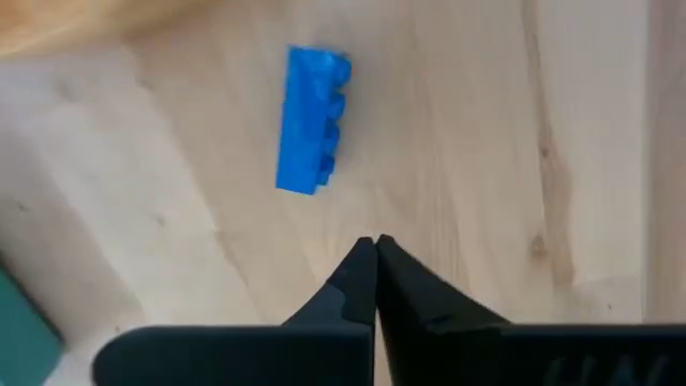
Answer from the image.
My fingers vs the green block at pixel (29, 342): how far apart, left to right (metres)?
left by 0.243
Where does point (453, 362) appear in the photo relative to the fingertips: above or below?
below
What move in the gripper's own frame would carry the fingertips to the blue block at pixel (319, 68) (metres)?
left by 0.022, up by 0.056, forward by 0.075
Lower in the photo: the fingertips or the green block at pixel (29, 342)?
the green block at pixel (29, 342)
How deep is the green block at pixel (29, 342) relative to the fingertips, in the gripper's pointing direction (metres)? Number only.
0.104
